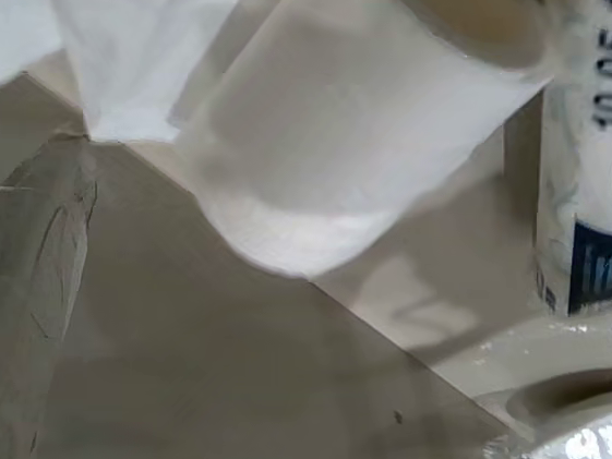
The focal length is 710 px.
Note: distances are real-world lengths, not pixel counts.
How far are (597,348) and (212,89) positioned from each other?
0.946ft

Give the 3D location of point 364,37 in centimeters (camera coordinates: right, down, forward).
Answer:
(1.3, -4.4, 16.1)

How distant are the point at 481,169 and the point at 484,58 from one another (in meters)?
0.116

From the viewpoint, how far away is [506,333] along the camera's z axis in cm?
37.8

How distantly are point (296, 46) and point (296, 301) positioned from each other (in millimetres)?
156

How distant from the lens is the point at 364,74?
0.166 meters

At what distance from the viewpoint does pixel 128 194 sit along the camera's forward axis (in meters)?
0.245

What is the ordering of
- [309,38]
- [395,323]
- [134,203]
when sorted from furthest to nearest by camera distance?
[395,323] → [134,203] → [309,38]

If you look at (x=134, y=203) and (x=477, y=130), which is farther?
(x=134, y=203)

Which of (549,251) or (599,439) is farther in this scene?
(599,439)

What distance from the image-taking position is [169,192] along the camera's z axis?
0.258m

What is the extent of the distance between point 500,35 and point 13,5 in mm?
125

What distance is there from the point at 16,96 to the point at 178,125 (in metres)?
0.050

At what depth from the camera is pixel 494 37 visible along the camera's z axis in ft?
0.536

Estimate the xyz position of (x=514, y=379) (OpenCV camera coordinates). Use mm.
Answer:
(123, 89, 424)

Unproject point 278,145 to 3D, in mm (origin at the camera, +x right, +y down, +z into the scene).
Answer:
(-8, -23, 190)

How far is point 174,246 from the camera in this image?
10.26 inches

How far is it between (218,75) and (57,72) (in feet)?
0.180

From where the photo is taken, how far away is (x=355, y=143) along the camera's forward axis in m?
0.180

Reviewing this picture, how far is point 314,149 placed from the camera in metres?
0.185

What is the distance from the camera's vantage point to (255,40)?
18.4 centimetres

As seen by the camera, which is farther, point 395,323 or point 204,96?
point 395,323

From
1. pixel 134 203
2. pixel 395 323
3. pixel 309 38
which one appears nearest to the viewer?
pixel 309 38
